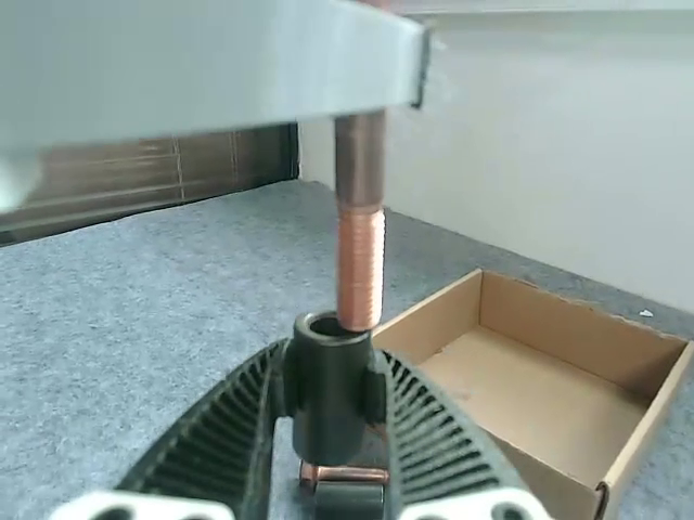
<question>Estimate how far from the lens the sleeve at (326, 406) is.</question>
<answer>11.3 centimetres.</answer>
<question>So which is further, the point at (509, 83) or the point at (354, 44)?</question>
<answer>The point at (509, 83).</answer>
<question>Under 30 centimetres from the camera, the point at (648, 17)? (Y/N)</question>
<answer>N.</answer>
